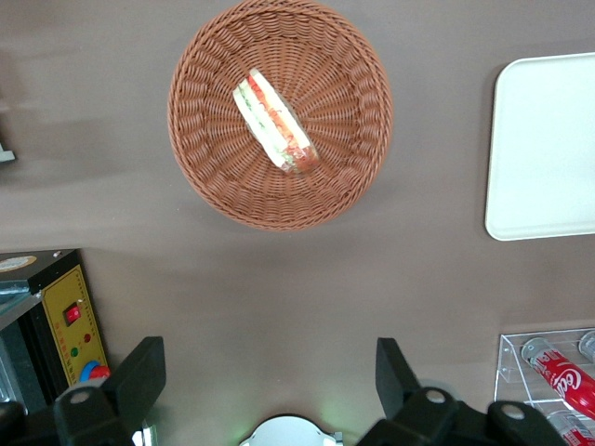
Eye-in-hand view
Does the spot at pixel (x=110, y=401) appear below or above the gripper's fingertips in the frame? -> In the frame, the spot at pixel (x=110, y=401) is below the gripper's fingertips.
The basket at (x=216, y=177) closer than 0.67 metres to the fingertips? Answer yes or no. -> Yes.
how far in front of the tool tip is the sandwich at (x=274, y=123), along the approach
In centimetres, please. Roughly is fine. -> It's 28 centimetres.
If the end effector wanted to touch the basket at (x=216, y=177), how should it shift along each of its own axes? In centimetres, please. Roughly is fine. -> You'd move 11 centimetres to the left, 7 centimetres up and 37 centimetres forward.
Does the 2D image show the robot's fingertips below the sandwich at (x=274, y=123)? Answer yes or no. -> Yes.
